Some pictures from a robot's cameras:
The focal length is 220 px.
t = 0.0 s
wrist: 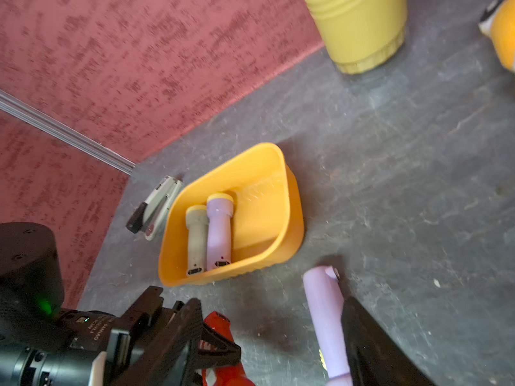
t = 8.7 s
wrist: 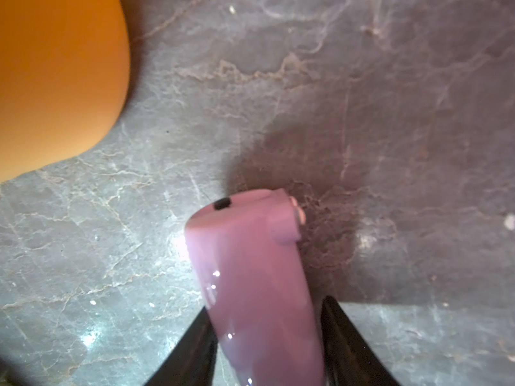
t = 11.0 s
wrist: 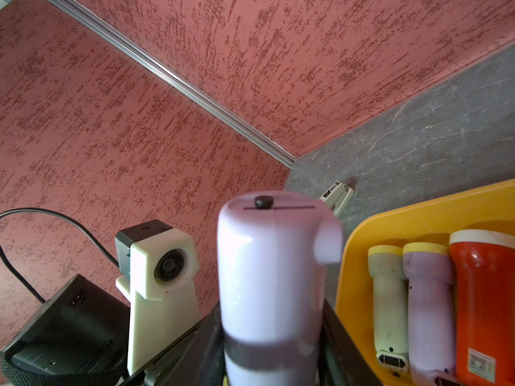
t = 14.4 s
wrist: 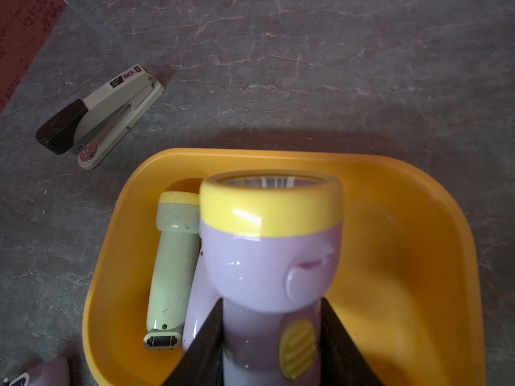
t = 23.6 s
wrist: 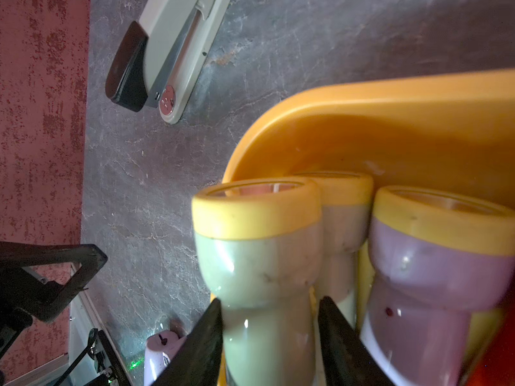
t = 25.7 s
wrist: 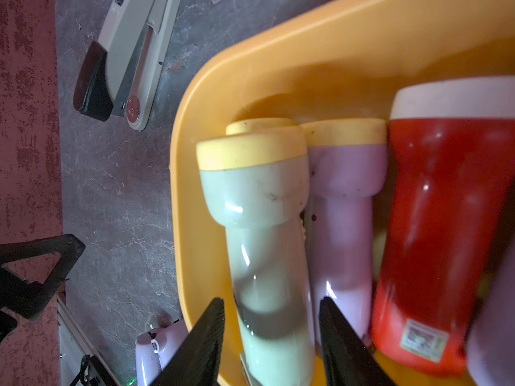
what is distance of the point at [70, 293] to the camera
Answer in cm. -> 49.4
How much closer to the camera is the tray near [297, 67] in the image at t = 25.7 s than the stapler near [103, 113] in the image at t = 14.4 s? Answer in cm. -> 18.0
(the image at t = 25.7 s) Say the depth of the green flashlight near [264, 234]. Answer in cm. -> 8.4
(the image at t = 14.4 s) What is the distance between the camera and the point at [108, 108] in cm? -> 27.9
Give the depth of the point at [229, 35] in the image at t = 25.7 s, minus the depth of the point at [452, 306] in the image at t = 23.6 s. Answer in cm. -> 11.1
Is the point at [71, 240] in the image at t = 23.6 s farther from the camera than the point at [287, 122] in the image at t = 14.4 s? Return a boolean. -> true
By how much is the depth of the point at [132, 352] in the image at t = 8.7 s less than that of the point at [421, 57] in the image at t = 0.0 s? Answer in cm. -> 15.0
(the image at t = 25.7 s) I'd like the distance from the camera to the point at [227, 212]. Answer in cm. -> 8.5
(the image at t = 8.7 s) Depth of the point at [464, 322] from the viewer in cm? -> 9.1
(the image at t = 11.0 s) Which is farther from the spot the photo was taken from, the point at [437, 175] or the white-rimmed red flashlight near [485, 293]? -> point at [437, 175]
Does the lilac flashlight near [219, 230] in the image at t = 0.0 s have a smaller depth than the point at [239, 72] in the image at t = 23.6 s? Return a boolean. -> false
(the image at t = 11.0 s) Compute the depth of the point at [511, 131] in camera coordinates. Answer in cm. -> 23.4
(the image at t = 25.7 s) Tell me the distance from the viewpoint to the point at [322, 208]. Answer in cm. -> 10.3
